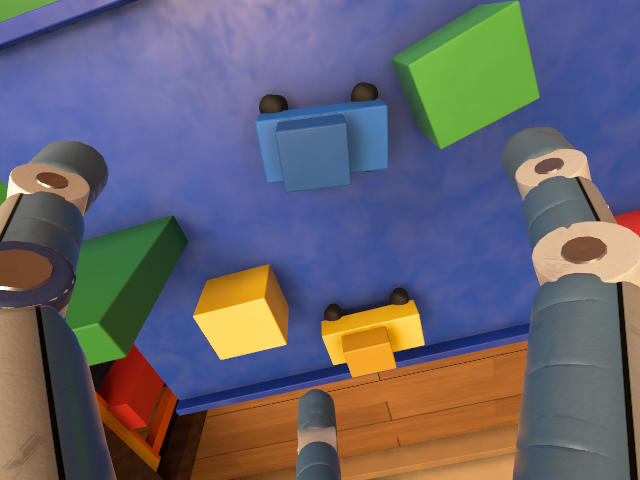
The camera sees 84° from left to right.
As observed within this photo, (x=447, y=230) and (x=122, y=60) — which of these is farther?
(x=447, y=230)

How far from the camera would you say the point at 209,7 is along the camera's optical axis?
1.039 ft

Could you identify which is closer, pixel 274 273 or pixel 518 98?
pixel 518 98

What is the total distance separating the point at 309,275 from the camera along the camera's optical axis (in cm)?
47.5

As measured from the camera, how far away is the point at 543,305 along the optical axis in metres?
0.066

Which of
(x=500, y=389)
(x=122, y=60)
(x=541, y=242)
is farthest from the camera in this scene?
(x=500, y=389)

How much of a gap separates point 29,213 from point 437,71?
0.964 feet

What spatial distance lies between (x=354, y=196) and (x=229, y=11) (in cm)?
22.1

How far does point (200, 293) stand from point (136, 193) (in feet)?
0.512

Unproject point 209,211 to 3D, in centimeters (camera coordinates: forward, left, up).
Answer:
(42.1, 13.1, 3.4)

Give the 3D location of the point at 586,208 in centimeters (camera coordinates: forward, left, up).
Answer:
(7.7, -5.8, 0.7)

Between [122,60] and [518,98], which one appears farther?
[122,60]

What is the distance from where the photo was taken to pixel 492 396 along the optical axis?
148.3 centimetres

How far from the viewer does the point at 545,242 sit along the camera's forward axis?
7.4cm

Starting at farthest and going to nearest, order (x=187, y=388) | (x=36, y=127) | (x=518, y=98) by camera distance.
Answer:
(x=187, y=388)
(x=36, y=127)
(x=518, y=98)

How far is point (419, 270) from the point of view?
0.478 m

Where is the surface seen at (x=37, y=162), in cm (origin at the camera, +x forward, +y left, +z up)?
(9.2, 7.4, 2.0)

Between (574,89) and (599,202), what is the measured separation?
0.379m

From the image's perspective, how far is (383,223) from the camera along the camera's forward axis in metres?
0.438

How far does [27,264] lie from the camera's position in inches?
2.58

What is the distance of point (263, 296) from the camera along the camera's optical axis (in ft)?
1.333

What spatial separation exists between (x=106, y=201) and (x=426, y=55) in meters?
0.370

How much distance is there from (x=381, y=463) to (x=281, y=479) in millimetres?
483
